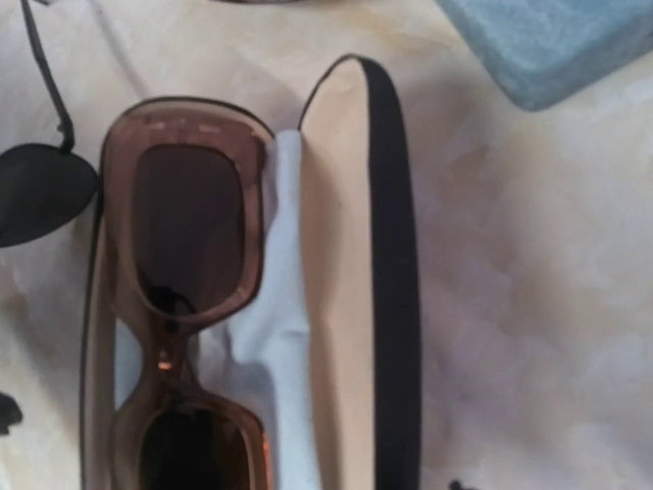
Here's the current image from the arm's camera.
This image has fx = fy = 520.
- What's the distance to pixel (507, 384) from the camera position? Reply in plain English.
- 0.141m or so.
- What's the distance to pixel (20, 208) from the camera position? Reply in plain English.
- Its depth is about 0.190m.
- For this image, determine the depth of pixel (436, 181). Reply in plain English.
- It's roughly 0.159m from the lens.
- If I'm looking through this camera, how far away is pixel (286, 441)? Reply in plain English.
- The depth is 0.143m.
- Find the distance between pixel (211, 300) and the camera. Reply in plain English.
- Approximately 0.144m.
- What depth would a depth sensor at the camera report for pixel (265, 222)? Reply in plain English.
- I'd say 0.155m.
